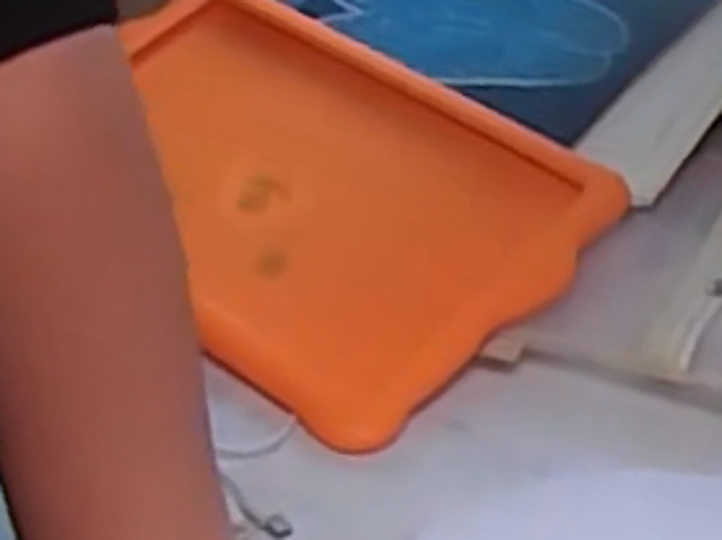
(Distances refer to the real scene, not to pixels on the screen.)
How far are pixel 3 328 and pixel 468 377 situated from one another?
0.754 ft

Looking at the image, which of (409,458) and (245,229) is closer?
(409,458)

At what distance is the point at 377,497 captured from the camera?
20.34 inches

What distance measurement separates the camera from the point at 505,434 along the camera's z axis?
0.550 m

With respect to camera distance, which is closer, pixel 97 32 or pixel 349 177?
pixel 97 32

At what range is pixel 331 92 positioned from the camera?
2.229 ft

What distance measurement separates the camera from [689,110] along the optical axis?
65.3 cm

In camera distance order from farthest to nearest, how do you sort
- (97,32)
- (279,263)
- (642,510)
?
1. (279,263)
2. (642,510)
3. (97,32)

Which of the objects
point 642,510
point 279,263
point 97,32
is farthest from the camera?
point 279,263

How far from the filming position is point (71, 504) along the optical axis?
0.398 m

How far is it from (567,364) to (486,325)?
0.039 meters

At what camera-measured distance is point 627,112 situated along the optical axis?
64.5 centimetres

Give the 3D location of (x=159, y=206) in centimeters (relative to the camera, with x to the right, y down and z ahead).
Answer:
(-5.5, -1.8, 41.2)

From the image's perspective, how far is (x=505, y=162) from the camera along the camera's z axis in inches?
24.77

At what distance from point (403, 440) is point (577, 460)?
66 mm

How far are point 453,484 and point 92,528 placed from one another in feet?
0.535

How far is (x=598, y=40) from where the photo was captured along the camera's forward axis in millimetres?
683

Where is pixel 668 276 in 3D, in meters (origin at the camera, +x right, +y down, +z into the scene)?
(0.127, 0.003, 0.599)

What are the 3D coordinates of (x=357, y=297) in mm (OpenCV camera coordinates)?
(-1, 11, 586)

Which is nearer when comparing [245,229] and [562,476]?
[562,476]

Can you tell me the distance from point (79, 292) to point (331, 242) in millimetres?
223

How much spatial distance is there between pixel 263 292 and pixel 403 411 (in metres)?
0.084

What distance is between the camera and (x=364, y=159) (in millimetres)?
648
